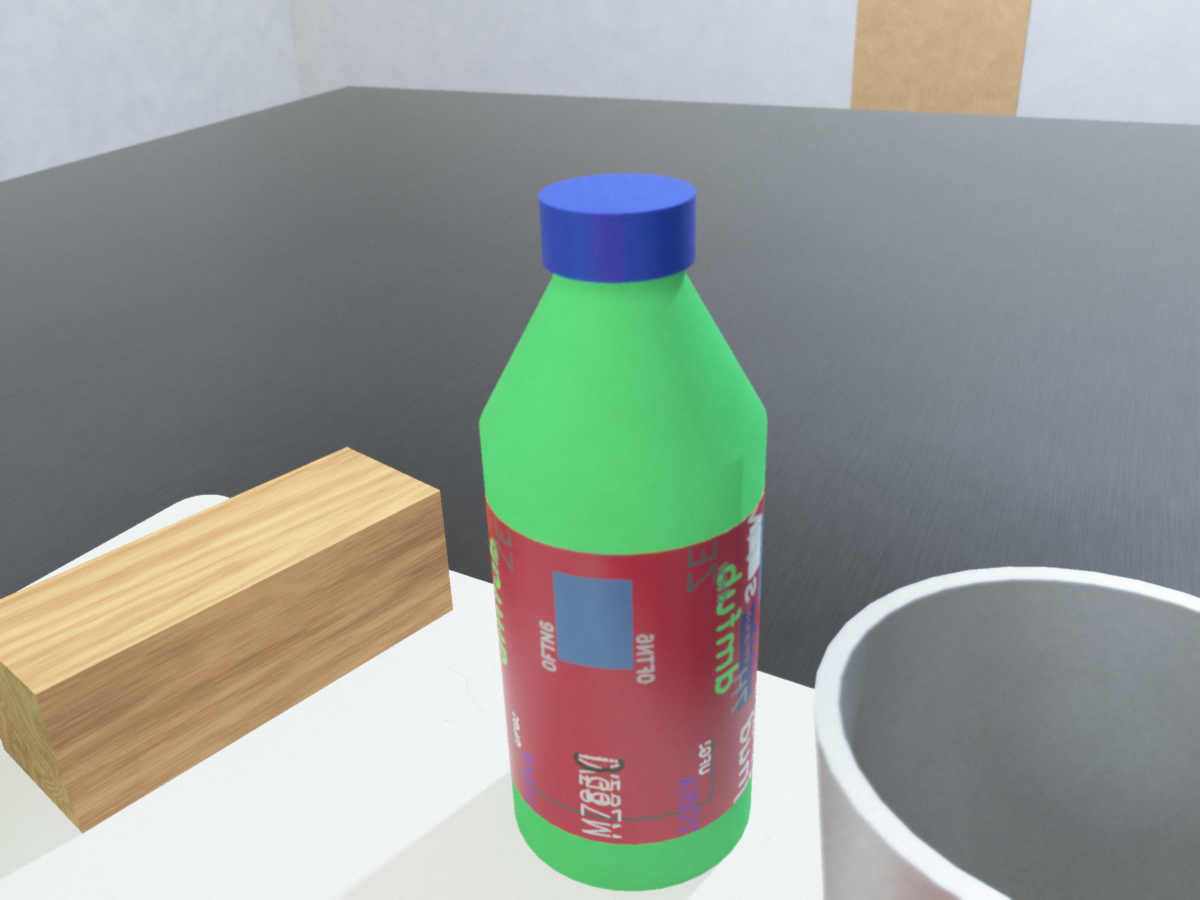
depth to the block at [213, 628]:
29 centimeters
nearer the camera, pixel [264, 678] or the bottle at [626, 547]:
The bottle at [626, 547]
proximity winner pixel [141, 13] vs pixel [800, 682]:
Pixel [800, 682]
